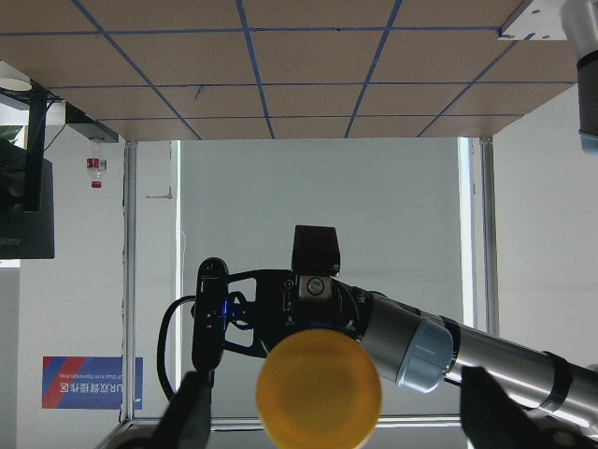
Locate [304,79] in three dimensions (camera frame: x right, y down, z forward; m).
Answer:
(0.007, -0.318, 0.950)

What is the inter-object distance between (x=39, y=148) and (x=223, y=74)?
0.60 meters

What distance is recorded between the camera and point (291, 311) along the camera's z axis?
26.8 centimetres

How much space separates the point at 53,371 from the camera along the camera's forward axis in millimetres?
2397

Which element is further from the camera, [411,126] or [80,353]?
[80,353]

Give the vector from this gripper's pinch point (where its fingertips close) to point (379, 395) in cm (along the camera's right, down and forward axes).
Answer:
(1.7, 0.4, -0.3)

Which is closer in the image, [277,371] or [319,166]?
[277,371]

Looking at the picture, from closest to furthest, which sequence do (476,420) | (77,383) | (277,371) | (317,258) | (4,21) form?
(476,420) → (277,371) → (317,258) → (4,21) → (77,383)

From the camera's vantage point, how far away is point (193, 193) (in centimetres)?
246.5

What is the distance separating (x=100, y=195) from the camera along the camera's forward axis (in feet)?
8.03

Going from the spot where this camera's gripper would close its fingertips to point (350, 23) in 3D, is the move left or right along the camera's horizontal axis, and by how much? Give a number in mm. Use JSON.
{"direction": "right", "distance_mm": 71}

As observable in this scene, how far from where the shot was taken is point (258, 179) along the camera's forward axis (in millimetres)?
2444

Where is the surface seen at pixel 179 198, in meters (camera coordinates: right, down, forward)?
(-0.685, -0.146, 2.461)

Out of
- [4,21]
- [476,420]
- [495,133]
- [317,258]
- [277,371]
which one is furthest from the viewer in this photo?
[495,133]

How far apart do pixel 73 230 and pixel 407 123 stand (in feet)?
6.56

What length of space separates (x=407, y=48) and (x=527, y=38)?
0.20 meters

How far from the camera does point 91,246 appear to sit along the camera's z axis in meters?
2.43

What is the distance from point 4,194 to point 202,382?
127.7 cm

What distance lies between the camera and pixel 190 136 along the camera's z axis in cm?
139.1

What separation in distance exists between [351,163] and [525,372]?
6.357 feet

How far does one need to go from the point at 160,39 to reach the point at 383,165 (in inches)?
70.62

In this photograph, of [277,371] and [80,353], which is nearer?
[277,371]

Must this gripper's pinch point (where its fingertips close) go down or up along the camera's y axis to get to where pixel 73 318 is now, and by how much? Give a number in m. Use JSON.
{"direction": "down", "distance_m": 0.464}

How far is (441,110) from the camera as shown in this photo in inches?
46.61

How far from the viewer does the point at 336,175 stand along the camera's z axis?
2.42m

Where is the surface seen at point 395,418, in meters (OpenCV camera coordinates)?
(0.292, 0.599, 1.341)

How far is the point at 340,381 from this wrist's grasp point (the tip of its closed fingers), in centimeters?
0.6
